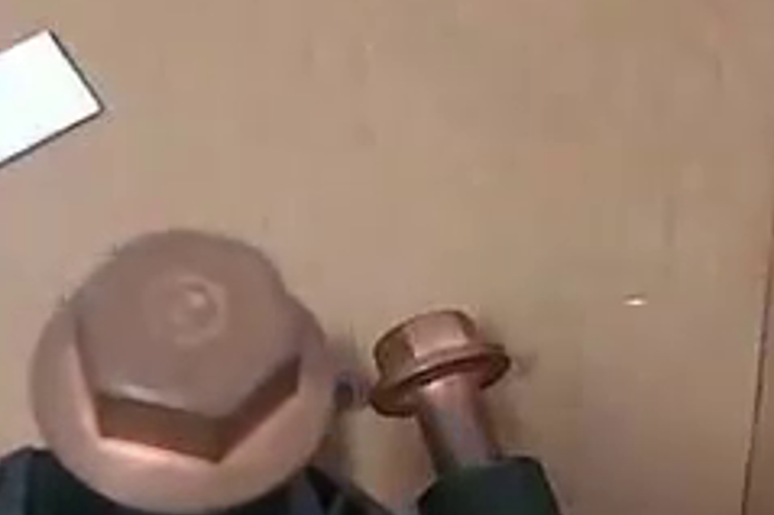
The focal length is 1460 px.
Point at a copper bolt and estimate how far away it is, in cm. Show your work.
Position in the image: (438, 361)
Edge pixels: (440, 312), (440, 471)
Apparent size = 471 - 312 = 159 px
True size ~ 2.3 cm
Depth = focal length * true size / apparent size = 1460 * 2.3 / 159 = 21.1 cm
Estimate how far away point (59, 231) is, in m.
0.23
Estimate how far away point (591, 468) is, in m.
0.22
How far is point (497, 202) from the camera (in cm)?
23.9
